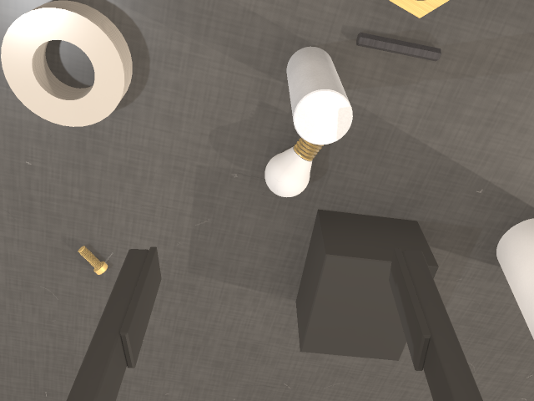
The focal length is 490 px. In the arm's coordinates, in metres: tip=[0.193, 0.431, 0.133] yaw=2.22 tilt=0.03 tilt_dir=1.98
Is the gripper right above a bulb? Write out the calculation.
Bulb: pixel (291, 169)
Going straight down, the gripper lands at: (268, 88)
Offset right in the image ≈ 0.013 m
Offset up in the image ≈ -0.040 m
Image right, in the arm's axes = (cos(yaw), sin(yaw)) = (cos(2.22), sin(2.22)) = (-0.605, 0.797)
Image up, in the arm's axes = (-sin(yaw), cos(yaw)) = (-0.797, -0.605)
Move = offset right × image right + offset up × image up = 0.013 × (-0.605, 0.797) + (-0.040) × (-0.797, -0.605) = (0.024, 0.035) m
Target = tip + move = (0.193, 0.431) + (0.024, 0.035) = (0.217, 0.466) m
Length of the move = √(0.024² + 0.035²) = 0.042 m
Lined up (within 0.02 m)? 0.042 ≥ 0.02, so no
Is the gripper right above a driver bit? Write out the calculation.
Driver bit: pixel (398, 47)
Going straight down, the gripper lands at: (268, 88)
Offset right in the image ≈ 0.070 m
Offset up in the image ≈ 0.024 m
Image right, in the arm's axes = (cos(yaw), sin(yaw)) = (cos(2.22), sin(2.22)) = (-0.605, 0.797)
Image up, in the arm's axes = (-sin(yaw), cos(yaw)) = (-0.797, -0.605)
Move = offset right × image right + offset up × image up = 0.070 × (-0.605, 0.797) + 0.024 × (-0.797, -0.605) = (-0.061, 0.041) m
Target = tip + move = (0.193, 0.431) + (-0.061, 0.041) = (0.132, 0.472) m
Length of the move = √((-0.061)² + 0.041²) = 0.073 m
Lined up (within 0.02 m)? 0.073 ≥ 0.02, so no
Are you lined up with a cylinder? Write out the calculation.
Cylinder: pixel (317, 97)
Going straight down, the gripper lands at: (268, 88)
Offset right in the image ≈ 0.020 m
Offset up in the image ≈ 0.020 m
Image right, in the arm's axes = (cos(yaw), sin(yaw)) = (cos(2.22), sin(2.22)) = (-0.605, 0.797)
Image up, in the arm's axes = (-sin(yaw), cos(yaw)) = (-0.797, -0.605)
Move = offset right × image right + offset up × image up = 0.020 × (-0.605, 0.797) + 0.020 × (-0.797, -0.605) = (-0.028, 0.004) m
Target = tip + move = (0.193, 0.431) + (-0.028, 0.004) = (0.165, 0.435) m
Length of the move = √((-0.028)² + 0.004²) = 0.028 m
Lined up (within 0.02 m)? 0.028 ≥ 0.02, so no
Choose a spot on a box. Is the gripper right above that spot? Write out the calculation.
Box: pixel (355, 285)
Going straight down, the gripper lands at: (268, 88)
Offset right in the image ≈ 0.051 m
Offset up in the image ≈ -0.106 m
Image right, in the arm's axes = (cos(yaw), sin(yaw)) = (cos(2.22), sin(2.22)) = (-0.605, 0.797)
Image up, in the arm's axes = (-sin(yaw), cos(yaw)) = (-0.797, -0.605)
Move = offset right × image right + offset up × image up = 0.051 × (-0.605, 0.797) + (-0.106) × (-0.797, -0.605) = (0.054, 0.105) m
Target = tip + move = (0.193, 0.431) + (0.054, 0.105) = (0.247, 0.536) m
Length of the move = √(0.054² + 0.105²) = 0.118 m
Lined up (within 0.02 m)? 0.118 ≥ 0.02, so no
